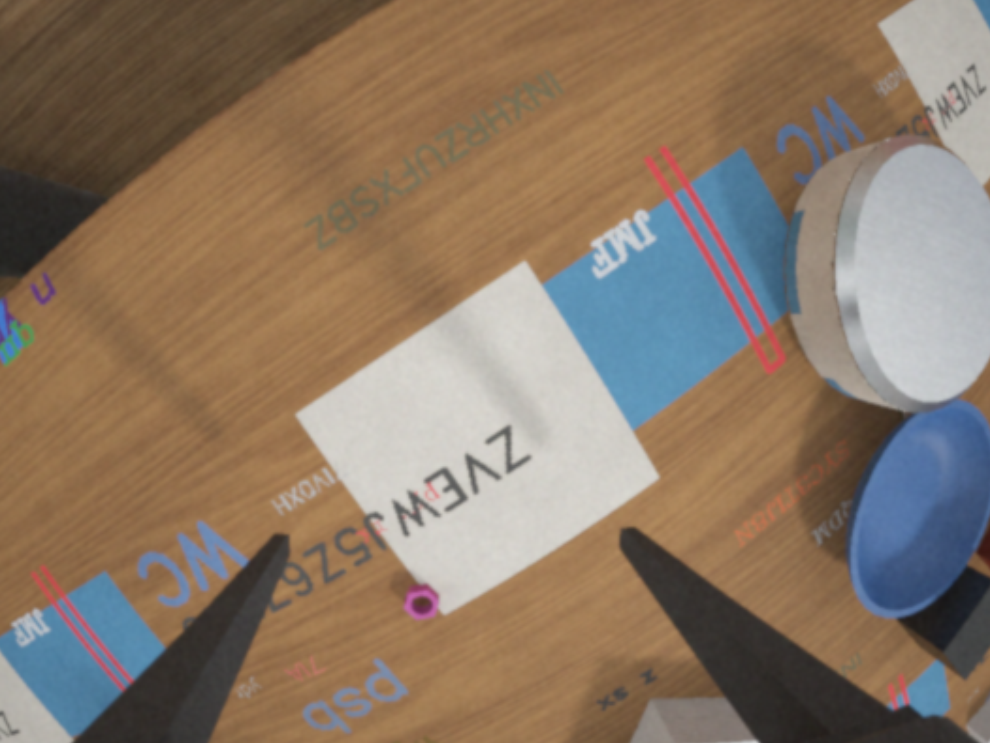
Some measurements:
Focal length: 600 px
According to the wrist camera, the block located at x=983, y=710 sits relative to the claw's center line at 0.15 metres down.
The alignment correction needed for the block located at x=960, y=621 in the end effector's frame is 0.19 metres to the right and 0.05 metres down.
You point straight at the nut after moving 0.01 metres to the left and 0.03 metres down.
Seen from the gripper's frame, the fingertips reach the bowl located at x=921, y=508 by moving 0.18 metres to the right, 0.01 metres down and 0.02 metres forward.
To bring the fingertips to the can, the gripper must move 0.12 metres to the right, 0.07 metres up and 0.01 metres back.
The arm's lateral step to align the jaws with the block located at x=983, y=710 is 0.30 metres to the right.
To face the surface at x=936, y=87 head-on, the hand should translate 0.19 metres to the right and 0.15 metres up.
